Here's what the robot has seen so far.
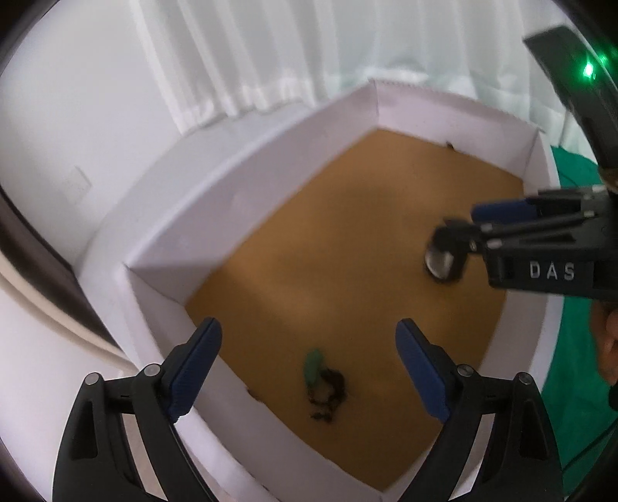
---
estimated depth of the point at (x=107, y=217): 549 millimetres
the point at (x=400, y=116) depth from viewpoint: 348 millimetres
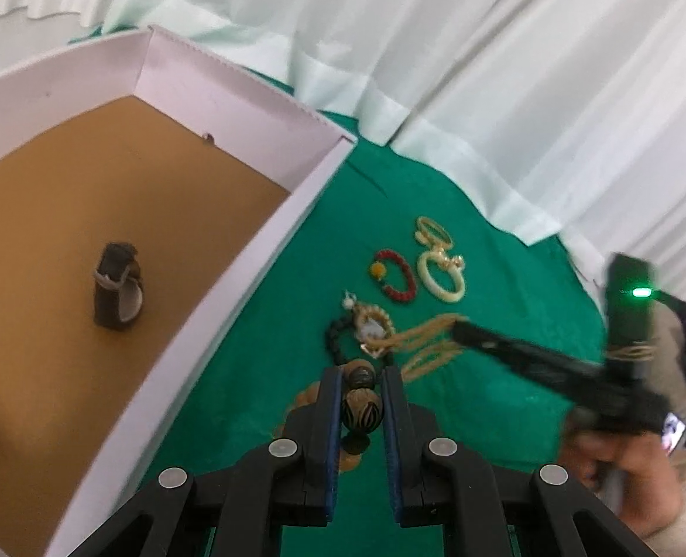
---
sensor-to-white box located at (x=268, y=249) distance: 217 millimetres
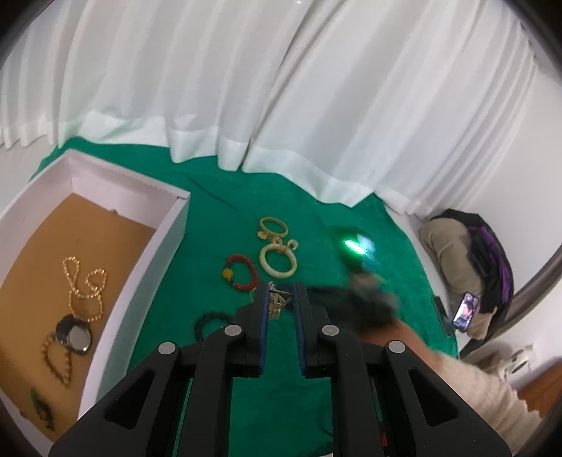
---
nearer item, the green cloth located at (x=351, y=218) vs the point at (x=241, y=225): the point at (x=241, y=225)
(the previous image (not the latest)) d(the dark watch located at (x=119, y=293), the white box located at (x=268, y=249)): 98 millimetres
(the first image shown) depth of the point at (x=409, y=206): 269 millimetres
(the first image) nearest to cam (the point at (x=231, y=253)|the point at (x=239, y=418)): the point at (x=239, y=418)
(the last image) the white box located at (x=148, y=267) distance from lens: 222 millimetres
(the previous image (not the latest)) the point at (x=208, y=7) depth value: 488 millimetres
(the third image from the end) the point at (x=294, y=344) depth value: 203 millimetres
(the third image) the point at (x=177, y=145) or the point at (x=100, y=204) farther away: the point at (x=177, y=145)
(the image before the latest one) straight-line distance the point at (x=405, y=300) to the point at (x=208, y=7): 616 millimetres
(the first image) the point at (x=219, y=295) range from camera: 251 millimetres
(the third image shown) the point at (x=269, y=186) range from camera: 611 millimetres
